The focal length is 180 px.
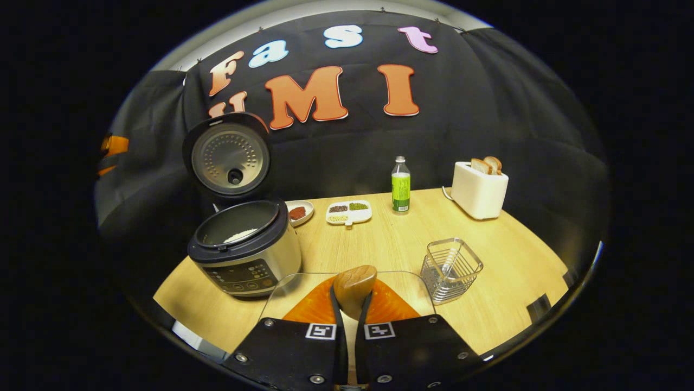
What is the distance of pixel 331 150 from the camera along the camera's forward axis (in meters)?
0.737

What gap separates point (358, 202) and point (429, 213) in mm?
278

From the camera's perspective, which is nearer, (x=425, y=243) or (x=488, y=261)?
(x=488, y=261)

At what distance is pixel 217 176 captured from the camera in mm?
341

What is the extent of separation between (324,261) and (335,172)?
0.498 m

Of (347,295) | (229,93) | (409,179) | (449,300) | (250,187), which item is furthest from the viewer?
(229,93)

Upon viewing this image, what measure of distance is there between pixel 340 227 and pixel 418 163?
49.7cm

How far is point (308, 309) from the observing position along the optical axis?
0.278 ft

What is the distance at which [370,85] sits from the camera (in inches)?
23.58

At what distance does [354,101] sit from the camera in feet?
2.090

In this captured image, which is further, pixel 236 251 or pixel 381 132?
pixel 381 132

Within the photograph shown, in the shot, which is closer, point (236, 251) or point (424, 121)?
point (236, 251)

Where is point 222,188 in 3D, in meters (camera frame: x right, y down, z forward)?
(-0.325, -0.032, 0.360)

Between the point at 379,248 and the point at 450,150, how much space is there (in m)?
0.648

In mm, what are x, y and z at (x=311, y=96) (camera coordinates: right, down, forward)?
(-161, -510, 624)

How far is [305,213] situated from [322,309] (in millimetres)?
586

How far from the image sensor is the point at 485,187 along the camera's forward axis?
388 millimetres

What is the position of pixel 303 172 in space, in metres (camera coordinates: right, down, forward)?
(-0.208, -0.145, 0.786)

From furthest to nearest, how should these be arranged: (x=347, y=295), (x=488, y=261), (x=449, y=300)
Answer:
(x=488, y=261) → (x=449, y=300) → (x=347, y=295)

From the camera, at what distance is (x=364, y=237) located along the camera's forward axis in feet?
1.554

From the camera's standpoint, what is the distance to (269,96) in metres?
0.619

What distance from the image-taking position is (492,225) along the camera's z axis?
1.287 feet

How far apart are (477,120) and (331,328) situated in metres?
1.010
